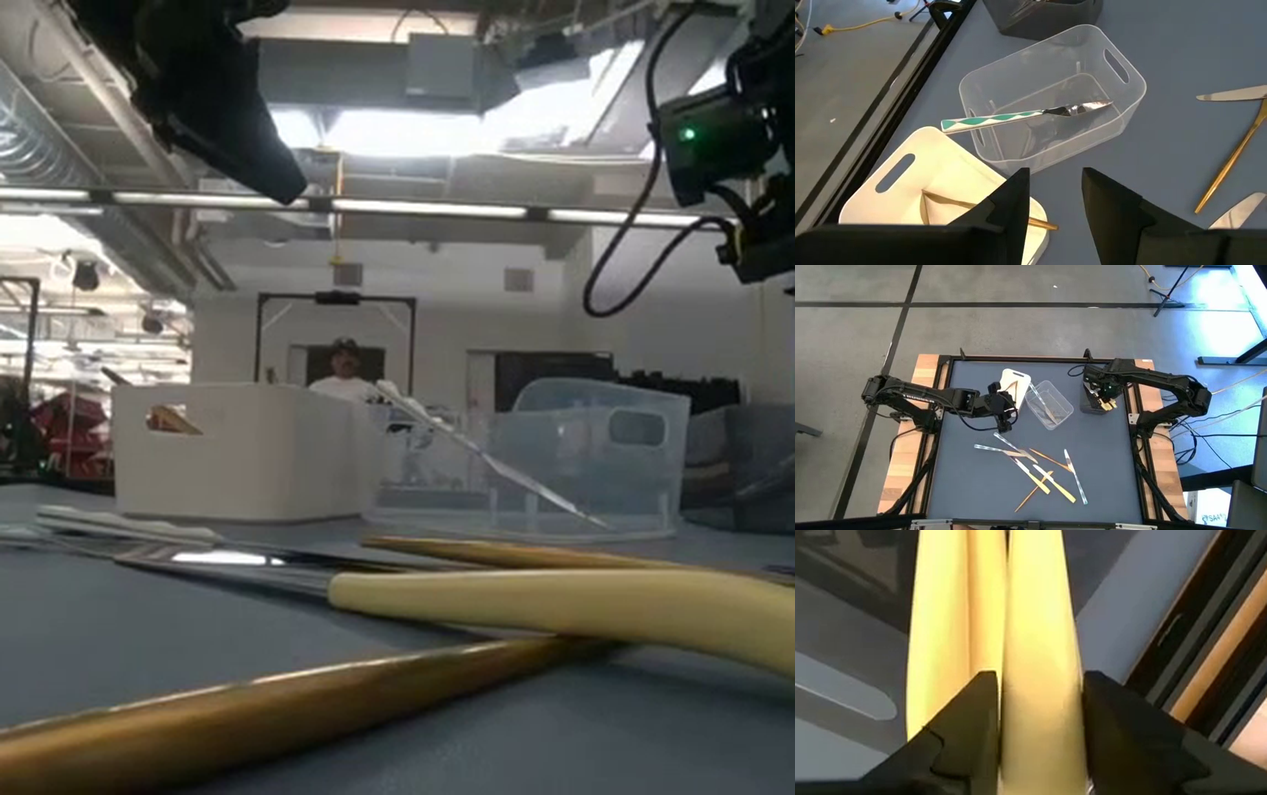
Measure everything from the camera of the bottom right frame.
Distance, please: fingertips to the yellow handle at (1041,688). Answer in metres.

approx. 0.012 meters

